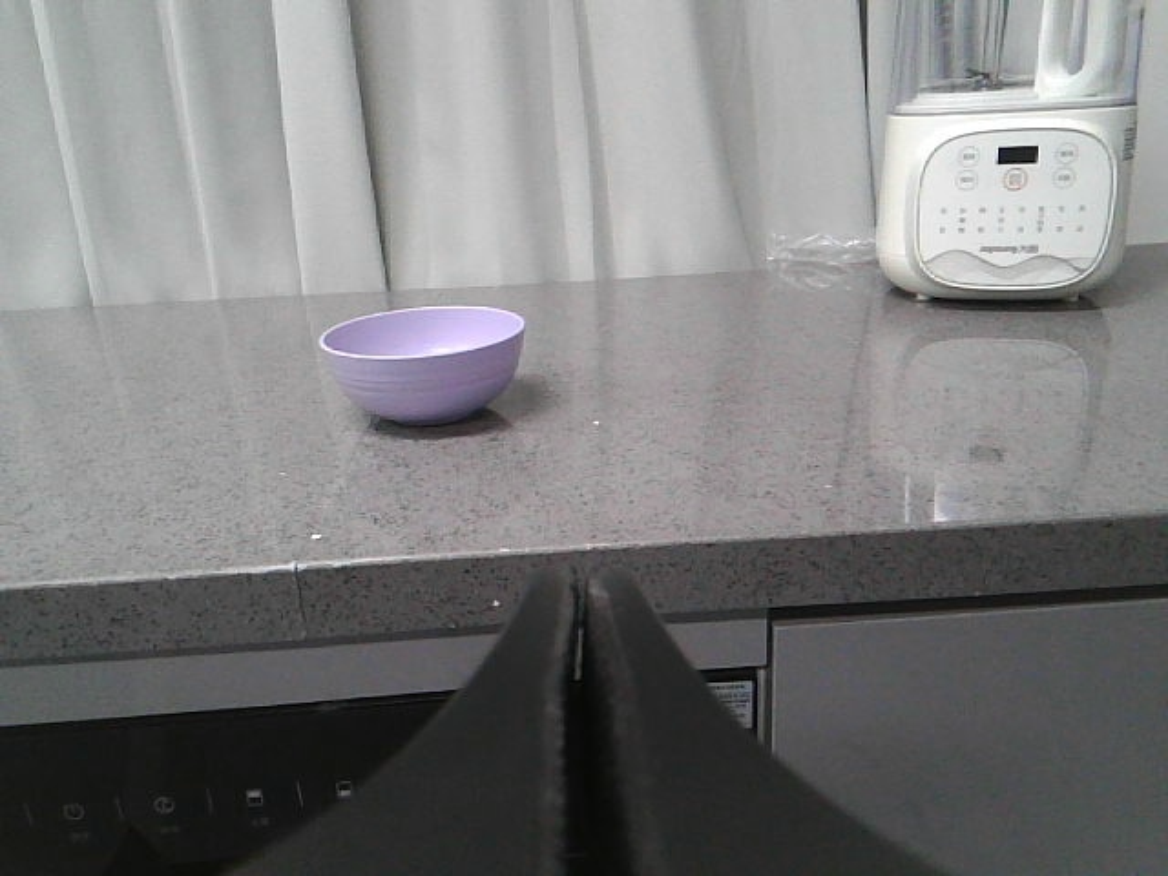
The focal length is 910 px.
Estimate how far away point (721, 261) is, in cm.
103.6
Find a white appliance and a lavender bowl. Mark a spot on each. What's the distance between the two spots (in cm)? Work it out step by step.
White appliance: pixel (1011, 119), depth ~ 74.5 cm
Lavender bowl: pixel (420, 365), depth ~ 53.7 cm
Offset across the image ~ 49.2 cm
Depth offset = 74.5 - 53.7 = 20.8 cm
Distance = sqrt(offset across the image**2 + depth offset**2) = sqrt(49.2**2 + 20.8**2) = 53.4 cm
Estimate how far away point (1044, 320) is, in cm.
75.9
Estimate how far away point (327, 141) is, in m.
0.96
